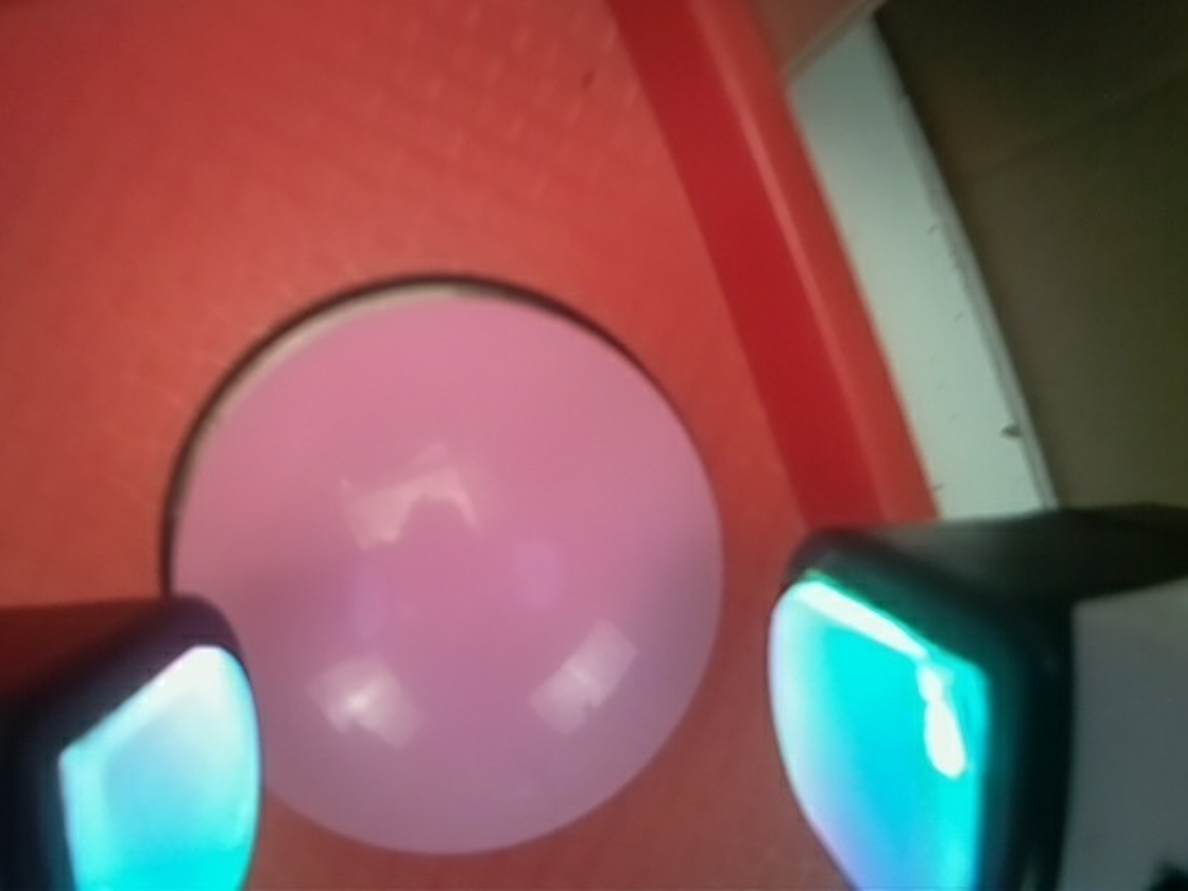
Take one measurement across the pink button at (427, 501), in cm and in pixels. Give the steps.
True span ≈ 7.2 cm
Endpoints: (336, 309), (577, 817)
Span in the image = √((577 - 336)² + (817 - 309)²) = 562 px
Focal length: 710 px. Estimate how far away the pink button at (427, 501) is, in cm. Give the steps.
Distance from the camera = focal length · true span / span in the image = 710 · 7.2 / 562 = 9.1 cm
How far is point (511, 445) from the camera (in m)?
0.089
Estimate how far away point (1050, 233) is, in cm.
12.9
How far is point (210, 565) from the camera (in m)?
0.083
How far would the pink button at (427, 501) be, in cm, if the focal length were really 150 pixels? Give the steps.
Distance from the camera = focal length · true span / span in the image = 150 · 7.2 / 562 = 1.9 cm
